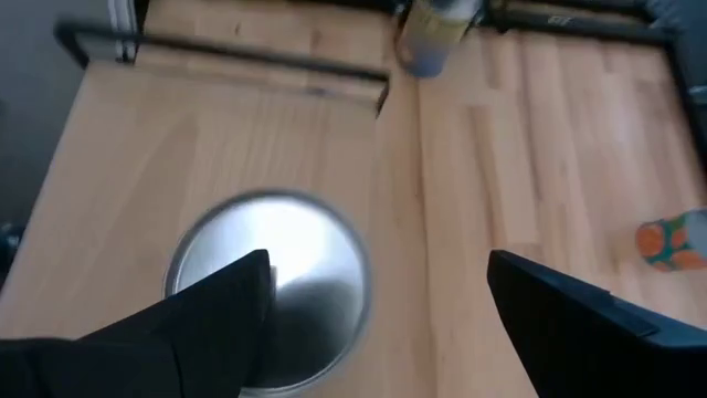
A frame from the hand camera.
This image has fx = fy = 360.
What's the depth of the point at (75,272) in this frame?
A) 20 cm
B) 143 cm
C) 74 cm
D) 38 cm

A) 20 cm

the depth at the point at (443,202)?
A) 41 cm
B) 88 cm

A) 41 cm

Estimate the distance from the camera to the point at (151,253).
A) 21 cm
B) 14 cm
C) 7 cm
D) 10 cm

A) 21 cm

